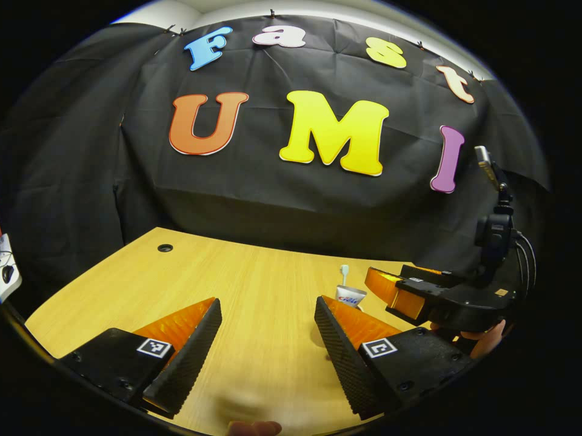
Please report the distance between the lens and the surface at 125,278. Tell me briefly.
Answer: Around 11.4 inches.
I want the one farther from the camera, the surface at 330,79 or the surface at 190,211. Answer in a sentence.
Answer: The surface at 190,211 is further.
Can you measure the surface at 371,95 to the surface at 330,79? Tell me briefly.
Answer: About 5.7 inches apart.
Between the surface at 128,330 and the surface at 121,230, what's closest to the camera? Answer in a sentence.
Answer: Pretty sure it's the surface at 128,330.
I want to know how far the surface at 159,344 is from the camera. Tell me briefly.
Answer: Around 2.2 inches.
What's the depth of the surface at 371,95 in this frame? Answer in a sentence.
Answer: I'd estimate 18.3 inches.
Judging from the image, how far is the surface at 190,211 from the surface at 125,278? Answer in a sentence.
Answer: That's roughly 14.2 inches.
